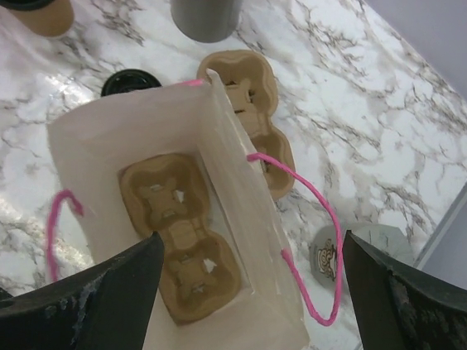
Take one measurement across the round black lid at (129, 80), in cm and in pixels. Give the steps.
Actual span: about 6.9 cm
Opposite edges: (103, 85), (153, 76)
Span in pixels = sqrt((153 - 103)^2 + (85 - 76)^2) = 51 px
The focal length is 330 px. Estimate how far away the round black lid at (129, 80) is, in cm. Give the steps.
Depth = focal length * actual span / span in pixels = 330 * 6.9 / 51 = 44.6 cm
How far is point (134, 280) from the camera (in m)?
0.116
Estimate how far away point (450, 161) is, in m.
0.581
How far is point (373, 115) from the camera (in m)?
0.556
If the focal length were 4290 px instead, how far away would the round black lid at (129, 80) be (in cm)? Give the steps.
Depth = focal length * actual span / span in pixels = 4290 * 6.9 / 51 = 580.4 cm
